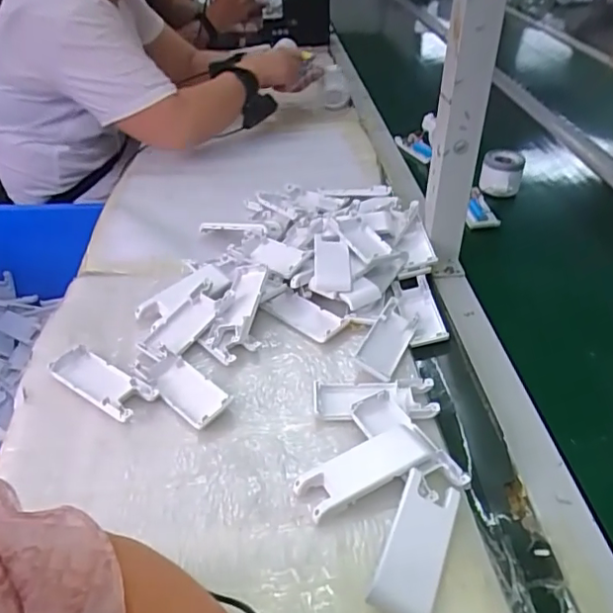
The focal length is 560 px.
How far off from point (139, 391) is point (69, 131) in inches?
26.60

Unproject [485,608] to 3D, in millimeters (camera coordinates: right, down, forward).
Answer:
(109, 184, 344)

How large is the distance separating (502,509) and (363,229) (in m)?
0.35

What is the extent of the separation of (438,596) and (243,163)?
0.75 m

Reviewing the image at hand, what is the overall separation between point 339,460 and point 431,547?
0.09 meters

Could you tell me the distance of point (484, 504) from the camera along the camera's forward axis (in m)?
0.42

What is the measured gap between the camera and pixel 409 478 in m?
0.41

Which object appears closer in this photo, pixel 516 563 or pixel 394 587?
pixel 394 587

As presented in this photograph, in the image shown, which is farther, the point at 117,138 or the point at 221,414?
the point at 117,138

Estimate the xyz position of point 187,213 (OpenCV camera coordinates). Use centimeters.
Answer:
(-16.4, -12.9, 77.7)

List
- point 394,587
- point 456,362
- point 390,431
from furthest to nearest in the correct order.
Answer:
point 456,362 → point 390,431 → point 394,587

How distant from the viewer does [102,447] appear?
0.46 metres

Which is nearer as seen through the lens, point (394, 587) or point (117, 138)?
point (394, 587)

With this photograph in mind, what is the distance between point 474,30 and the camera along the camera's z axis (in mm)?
542

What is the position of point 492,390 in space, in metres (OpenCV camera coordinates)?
(0.169, 0.076, 0.509)

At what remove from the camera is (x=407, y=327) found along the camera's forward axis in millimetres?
561

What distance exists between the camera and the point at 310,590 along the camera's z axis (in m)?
0.36

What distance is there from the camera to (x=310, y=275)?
0.61 meters

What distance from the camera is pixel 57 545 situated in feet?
0.80

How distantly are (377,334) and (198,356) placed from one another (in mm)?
175

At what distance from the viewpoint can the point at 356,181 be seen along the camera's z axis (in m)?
0.89

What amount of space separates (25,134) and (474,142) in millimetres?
842

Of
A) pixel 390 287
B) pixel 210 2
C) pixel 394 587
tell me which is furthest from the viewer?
pixel 210 2
